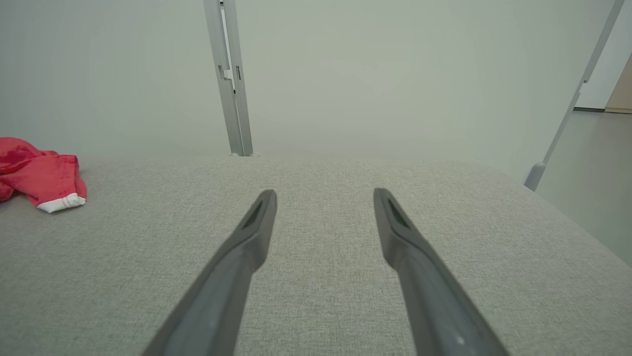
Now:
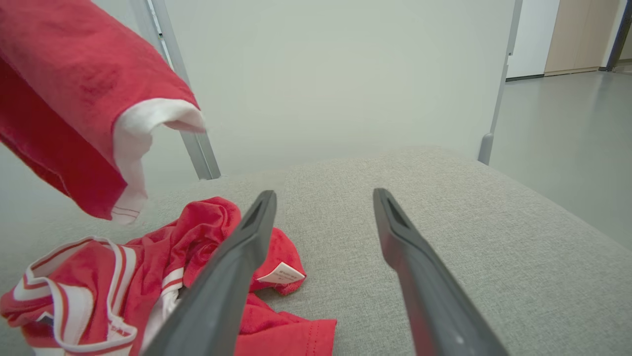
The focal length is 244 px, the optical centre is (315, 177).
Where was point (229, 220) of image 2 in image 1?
hidden
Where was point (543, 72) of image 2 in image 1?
[604, 107]
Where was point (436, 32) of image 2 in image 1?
[511, 42]
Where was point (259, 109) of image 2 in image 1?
[304, 91]
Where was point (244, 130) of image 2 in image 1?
[284, 110]
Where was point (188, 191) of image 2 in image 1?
[223, 161]
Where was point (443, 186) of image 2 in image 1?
[497, 213]
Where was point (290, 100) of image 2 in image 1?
[337, 87]
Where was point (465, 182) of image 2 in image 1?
[521, 214]
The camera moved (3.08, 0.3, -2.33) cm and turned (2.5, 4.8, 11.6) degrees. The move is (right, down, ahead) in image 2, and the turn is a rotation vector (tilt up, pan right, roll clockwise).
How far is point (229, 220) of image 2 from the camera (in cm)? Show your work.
In image 1: hidden, so can't triangulate
Depth: about 24.2 cm
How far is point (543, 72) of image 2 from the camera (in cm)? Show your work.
In image 1: (604, 107)
Lens distortion: too large to triangulate
Depth: about 284.1 cm
